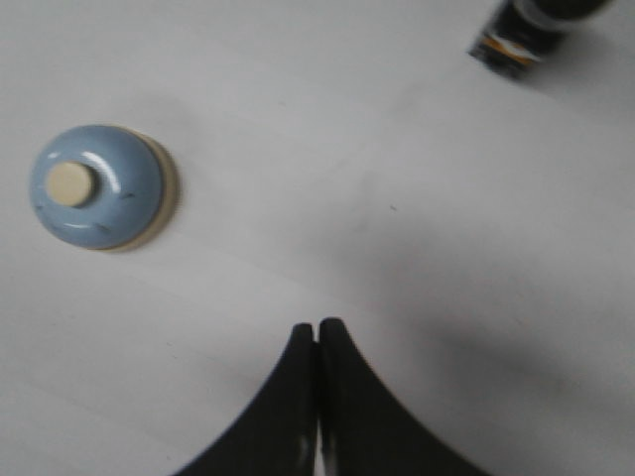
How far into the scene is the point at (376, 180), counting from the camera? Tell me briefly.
Maybe 25.2 cm.
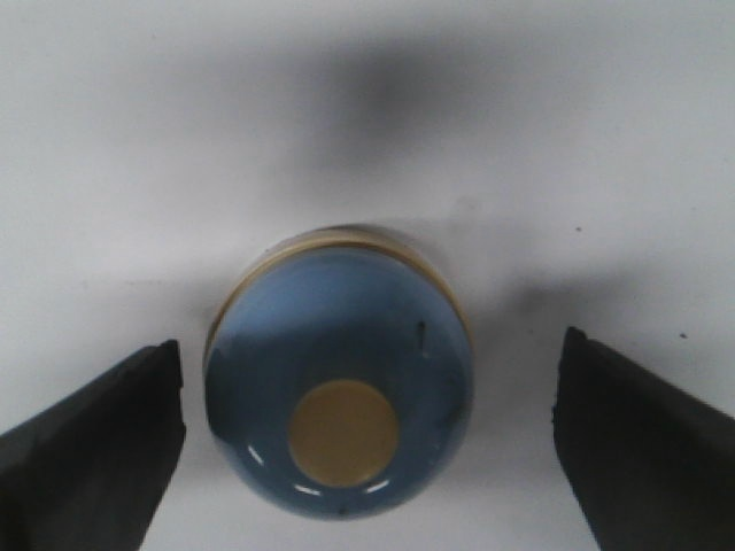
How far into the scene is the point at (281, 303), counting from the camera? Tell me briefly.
Maybe 10.9 cm.
